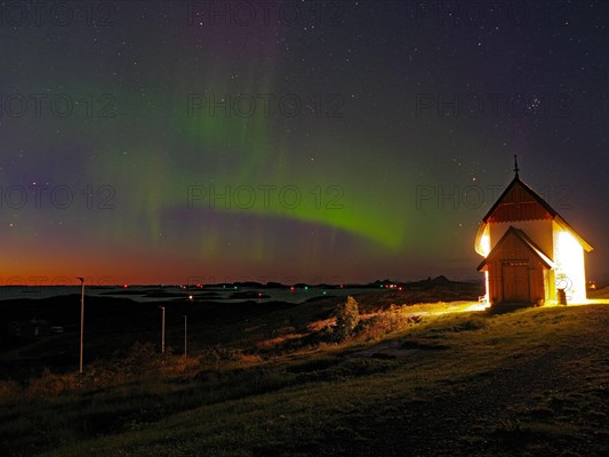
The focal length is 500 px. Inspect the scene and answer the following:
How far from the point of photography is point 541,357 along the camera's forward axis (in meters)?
16.7

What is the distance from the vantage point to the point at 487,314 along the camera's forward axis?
2936 centimetres

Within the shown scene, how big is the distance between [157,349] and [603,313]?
122 ft

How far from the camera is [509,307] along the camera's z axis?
3134 centimetres

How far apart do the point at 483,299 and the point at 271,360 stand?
20.0 m

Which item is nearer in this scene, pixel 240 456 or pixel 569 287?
pixel 240 456

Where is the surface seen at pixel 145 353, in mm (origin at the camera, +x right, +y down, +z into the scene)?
(-10652, 8398, 33295)

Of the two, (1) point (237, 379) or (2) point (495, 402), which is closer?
(2) point (495, 402)

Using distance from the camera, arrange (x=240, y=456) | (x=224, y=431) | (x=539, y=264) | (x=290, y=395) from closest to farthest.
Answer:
(x=240, y=456) → (x=224, y=431) → (x=290, y=395) → (x=539, y=264)

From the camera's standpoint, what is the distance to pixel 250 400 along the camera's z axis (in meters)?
15.2

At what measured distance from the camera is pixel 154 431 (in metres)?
12.7

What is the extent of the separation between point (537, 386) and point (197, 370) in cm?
1697

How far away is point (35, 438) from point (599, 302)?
32.1 meters

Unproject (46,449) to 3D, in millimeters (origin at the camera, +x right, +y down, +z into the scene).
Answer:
(-6779, 5807, 13007)

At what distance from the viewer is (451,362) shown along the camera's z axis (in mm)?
17585

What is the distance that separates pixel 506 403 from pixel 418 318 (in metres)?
20.0

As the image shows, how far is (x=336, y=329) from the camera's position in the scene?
33272 mm

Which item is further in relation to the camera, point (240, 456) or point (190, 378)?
point (190, 378)

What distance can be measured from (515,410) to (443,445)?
2.70 m

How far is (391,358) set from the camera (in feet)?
67.1

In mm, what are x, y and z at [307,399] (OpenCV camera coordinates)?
(94, 4766, 13891)

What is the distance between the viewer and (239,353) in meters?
31.0

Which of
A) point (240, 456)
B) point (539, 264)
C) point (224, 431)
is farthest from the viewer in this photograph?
point (539, 264)
